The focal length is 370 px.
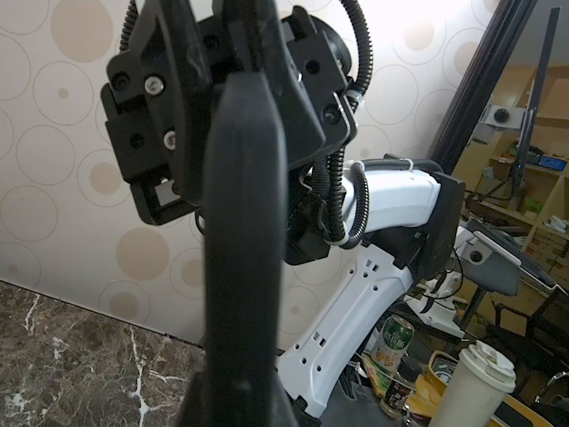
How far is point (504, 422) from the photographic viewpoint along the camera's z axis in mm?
1166

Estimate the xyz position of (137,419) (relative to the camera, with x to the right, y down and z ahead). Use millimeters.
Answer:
(-202, 259, 500)

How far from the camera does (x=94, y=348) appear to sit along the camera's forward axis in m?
0.56

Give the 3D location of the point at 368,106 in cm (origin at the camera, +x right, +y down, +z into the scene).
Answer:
(15.2, -19.2, 71.7)

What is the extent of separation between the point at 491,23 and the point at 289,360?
2.193 ft

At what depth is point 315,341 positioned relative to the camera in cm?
46.1

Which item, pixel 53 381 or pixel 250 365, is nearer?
pixel 250 365

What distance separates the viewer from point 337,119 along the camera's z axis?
15.8 centimetres

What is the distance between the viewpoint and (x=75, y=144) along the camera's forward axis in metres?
0.62

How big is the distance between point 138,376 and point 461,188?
0.51m

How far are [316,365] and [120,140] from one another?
36.6cm

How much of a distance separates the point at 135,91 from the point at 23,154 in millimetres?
618

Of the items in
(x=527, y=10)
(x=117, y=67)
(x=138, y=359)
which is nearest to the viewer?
(x=117, y=67)

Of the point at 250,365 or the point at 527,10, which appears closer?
the point at 250,365

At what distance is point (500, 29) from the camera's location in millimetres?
705

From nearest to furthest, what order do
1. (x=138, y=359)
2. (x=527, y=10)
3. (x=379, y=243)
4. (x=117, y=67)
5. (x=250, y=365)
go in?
(x=250, y=365), (x=117, y=67), (x=379, y=243), (x=138, y=359), (x=527, y=10)

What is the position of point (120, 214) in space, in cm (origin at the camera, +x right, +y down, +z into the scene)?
(-31.6, 0.2, 67.3)

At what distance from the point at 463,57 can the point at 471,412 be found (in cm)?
60.7

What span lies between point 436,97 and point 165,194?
70.3 centimetres

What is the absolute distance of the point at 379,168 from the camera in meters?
0.40

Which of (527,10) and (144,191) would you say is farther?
(527,10)

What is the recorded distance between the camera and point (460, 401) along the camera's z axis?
76.4cm

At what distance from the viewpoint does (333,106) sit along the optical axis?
6.27 inches
